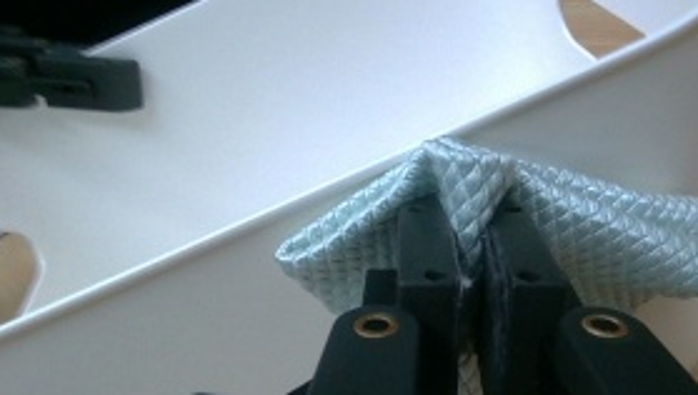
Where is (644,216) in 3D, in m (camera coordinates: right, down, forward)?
(0.058, 0.004, 0.101)

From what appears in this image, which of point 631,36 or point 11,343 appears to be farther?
point 631,36

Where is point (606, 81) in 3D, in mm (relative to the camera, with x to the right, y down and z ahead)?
(48, -21, 96)

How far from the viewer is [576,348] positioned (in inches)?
2.48

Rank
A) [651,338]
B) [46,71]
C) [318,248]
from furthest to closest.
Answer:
[46,71], [318,248], [651,338]

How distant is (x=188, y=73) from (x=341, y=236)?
204 mm

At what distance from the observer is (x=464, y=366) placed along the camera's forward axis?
0.085 metres

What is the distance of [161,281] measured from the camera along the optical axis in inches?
4.20

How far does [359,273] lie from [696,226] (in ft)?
0.235

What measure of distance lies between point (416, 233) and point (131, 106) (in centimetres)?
21.7

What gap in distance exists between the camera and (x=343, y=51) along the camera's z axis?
266 mm

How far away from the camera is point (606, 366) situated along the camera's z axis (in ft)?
0.194

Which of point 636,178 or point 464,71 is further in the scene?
point 464,71

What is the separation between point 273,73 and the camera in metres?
0.275

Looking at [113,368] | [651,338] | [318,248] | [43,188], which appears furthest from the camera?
[43,188]

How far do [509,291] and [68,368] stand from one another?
0.095 metres

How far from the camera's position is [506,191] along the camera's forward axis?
0.096m

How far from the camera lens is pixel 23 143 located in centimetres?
29.4

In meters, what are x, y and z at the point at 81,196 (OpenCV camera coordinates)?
(-0.143, 0.000, 0.309)

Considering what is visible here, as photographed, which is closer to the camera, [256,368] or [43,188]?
[256,368]

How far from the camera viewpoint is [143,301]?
4.29 inches

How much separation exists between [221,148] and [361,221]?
0.211 metres

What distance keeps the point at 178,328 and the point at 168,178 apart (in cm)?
20.2
